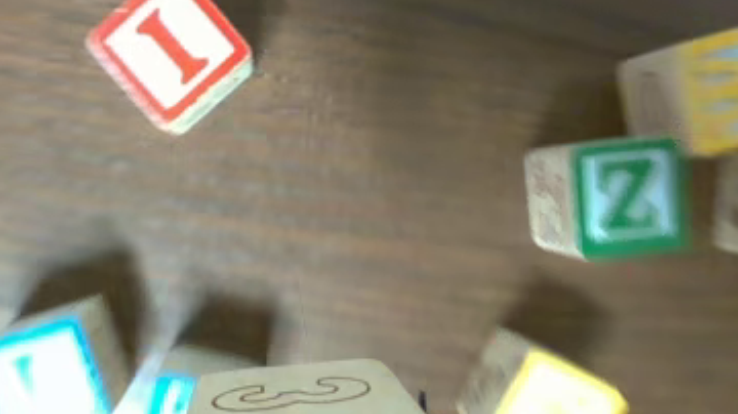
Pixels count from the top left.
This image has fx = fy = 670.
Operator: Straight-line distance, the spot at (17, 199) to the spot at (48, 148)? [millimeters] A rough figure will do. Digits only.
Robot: 18
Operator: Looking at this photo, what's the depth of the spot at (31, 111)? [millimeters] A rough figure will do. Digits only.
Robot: 187
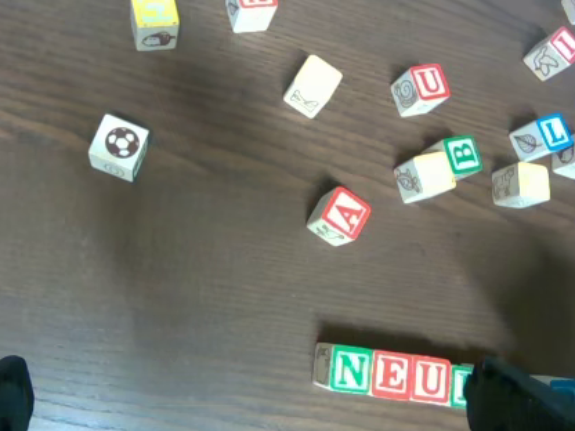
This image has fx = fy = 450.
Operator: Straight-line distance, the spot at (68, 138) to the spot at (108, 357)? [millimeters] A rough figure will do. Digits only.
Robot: 152
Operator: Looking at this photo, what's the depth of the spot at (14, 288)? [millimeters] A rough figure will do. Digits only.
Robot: 270
